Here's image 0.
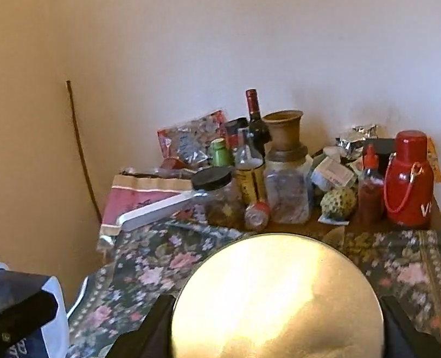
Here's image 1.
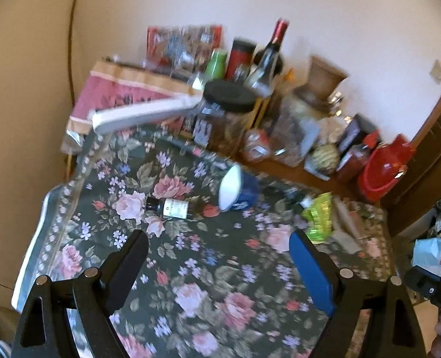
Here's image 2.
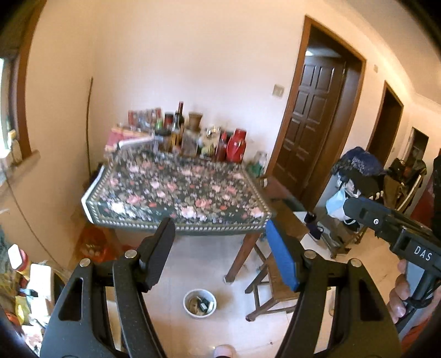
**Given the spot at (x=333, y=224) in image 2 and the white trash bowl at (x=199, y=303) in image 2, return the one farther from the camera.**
spot at (x=333, y=224) in image 2

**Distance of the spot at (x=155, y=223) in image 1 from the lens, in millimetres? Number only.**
279

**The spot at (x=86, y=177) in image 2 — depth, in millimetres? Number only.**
1036

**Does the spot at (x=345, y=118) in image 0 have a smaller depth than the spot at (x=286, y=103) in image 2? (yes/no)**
Yes

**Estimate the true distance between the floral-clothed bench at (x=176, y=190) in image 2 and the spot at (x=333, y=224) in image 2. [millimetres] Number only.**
1704

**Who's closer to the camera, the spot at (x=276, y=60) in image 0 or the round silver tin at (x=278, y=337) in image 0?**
round silver tin at (x=278, y=337) in image 0

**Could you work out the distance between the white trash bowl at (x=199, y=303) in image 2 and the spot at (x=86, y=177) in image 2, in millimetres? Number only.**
1223

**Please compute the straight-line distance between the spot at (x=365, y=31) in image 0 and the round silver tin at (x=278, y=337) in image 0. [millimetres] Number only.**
874

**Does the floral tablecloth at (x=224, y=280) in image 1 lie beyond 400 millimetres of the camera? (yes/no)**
No

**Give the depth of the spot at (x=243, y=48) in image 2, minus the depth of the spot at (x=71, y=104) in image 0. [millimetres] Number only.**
-265

